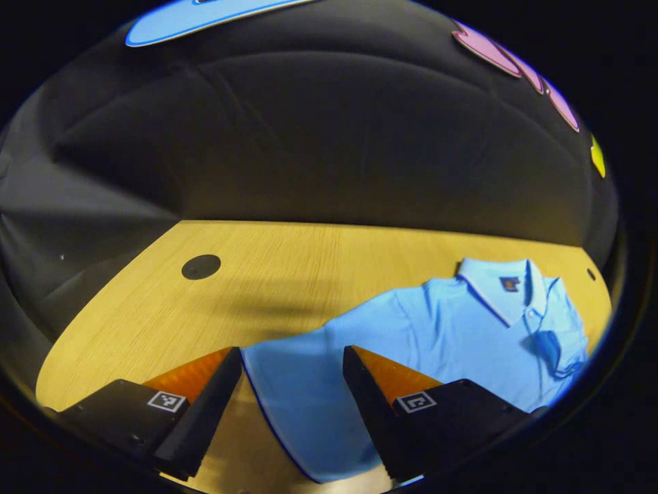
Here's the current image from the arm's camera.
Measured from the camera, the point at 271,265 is 23.9 cm away.
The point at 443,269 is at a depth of 24.3 cm.
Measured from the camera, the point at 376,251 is 26.6 cm away.
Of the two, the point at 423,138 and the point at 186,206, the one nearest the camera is the point at 423,138.
